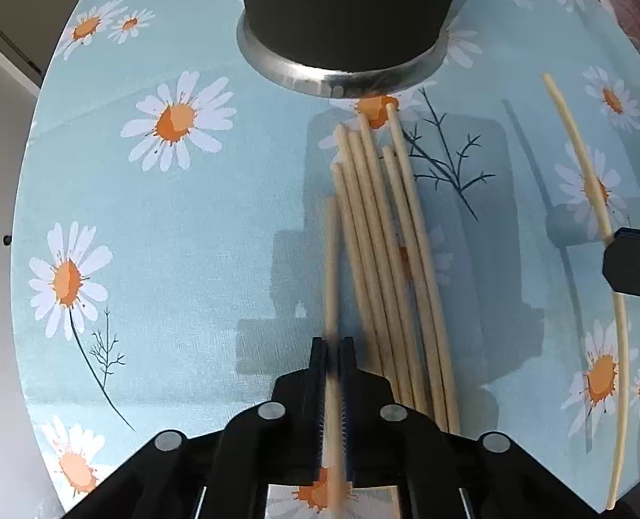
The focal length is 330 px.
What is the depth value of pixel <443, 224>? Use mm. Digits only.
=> 137
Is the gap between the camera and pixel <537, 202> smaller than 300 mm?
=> Yes.
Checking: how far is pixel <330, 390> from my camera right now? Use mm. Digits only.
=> 127
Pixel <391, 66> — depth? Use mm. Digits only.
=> 139
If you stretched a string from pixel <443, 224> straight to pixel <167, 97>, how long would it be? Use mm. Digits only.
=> 154
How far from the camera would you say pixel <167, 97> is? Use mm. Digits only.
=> 149
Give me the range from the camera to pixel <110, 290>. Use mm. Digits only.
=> 134
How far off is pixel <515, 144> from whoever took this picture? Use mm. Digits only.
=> 144
